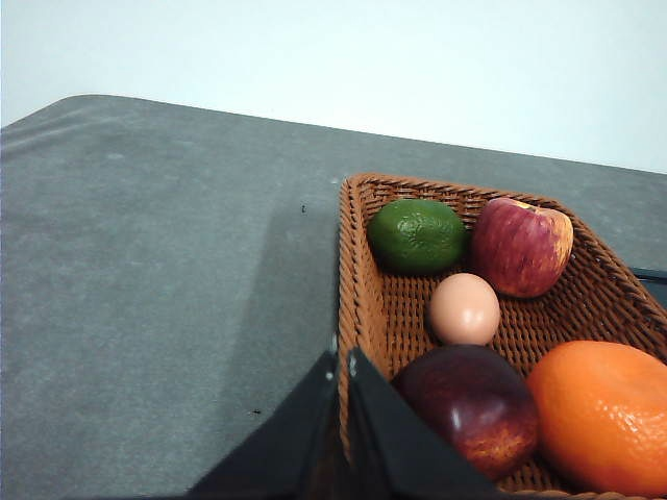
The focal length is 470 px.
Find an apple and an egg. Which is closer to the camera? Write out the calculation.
Apple: pixel (522, 240), depth ~ 33.3 cm
Egg: pixel (464, 307), depth ~ 29.1 cm
Depths: 29.1 < 33.3
Closer: egg
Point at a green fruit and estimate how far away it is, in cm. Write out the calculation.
Position in the image: (418, 236)
Edges: (417, 199), (417, 274)
Size in pixels = 274 - 199 = 75 px
True size ~ 5.8 cm
Depth = focal length * true size / size in pixels = 470 * 5.8 / 75 = 36.3 cm
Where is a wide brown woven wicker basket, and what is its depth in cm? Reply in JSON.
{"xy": [598, 301], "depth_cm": 32.6}
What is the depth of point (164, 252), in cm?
37.5
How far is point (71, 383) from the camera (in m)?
0.256
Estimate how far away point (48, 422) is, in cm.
23.4
